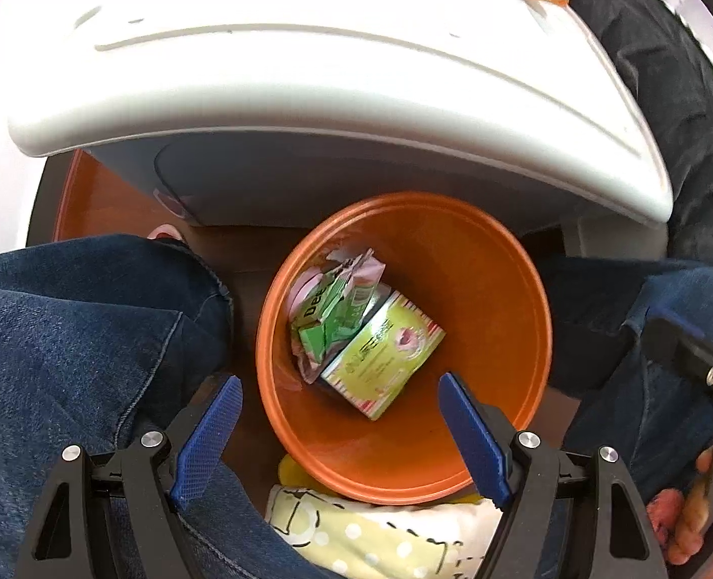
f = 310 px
* **the spot at (118, 246) depth:** 22.0 cm
* **camera range to the spot at (134, 321):** 16.0 cm
* **d(the spot at (386, 451), the spot at (516, 267)):** 21.3 cm
* **the spot at (216, 354) depth:** 30.6 cm
* **the spot at (259, 171) depth from viewpoint:** 23.7 cm
* **the spot at (516, 267) depth (from camera):** 24.6 cm
* **est. distance the spot at (134, 321) to the spot at (118, 246):** 11.4 cm
